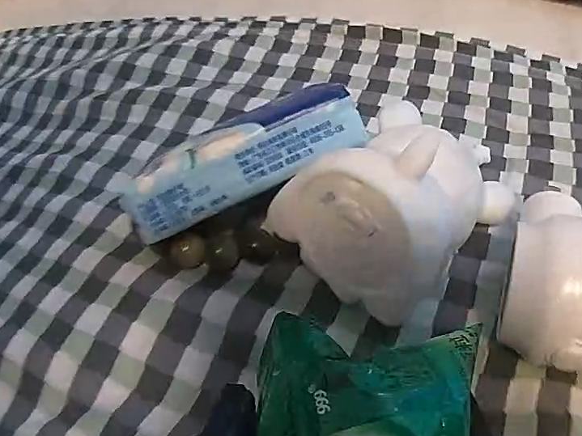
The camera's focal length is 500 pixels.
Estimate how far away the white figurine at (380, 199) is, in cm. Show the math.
Physical size: about 4.2 cm
Edge pixels: (323, 156), (454, 254)
Apparent size = sqrt((454 - 323)^2 + (254 - 156)^2) = 164 px
Depth = focal length * physical size / apparent size = 500 * 4.2 / 164 = 12.8 cm
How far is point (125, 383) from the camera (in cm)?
13.4
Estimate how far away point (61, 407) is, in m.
0.128
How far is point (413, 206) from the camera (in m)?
0.119
